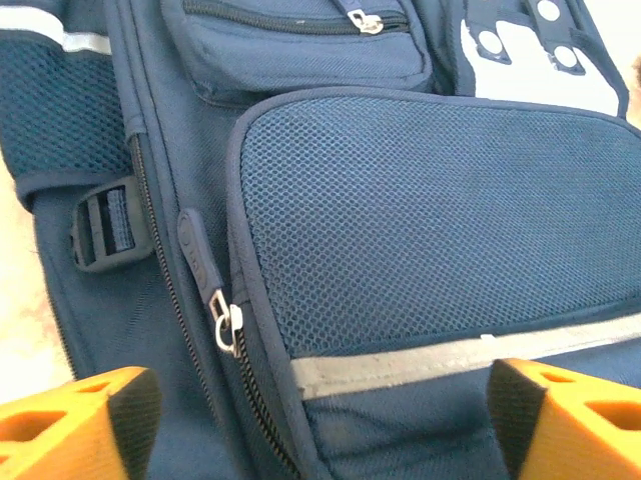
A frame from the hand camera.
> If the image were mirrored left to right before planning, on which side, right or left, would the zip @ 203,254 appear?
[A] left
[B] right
[B]
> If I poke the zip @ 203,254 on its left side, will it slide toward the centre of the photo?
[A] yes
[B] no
[A]
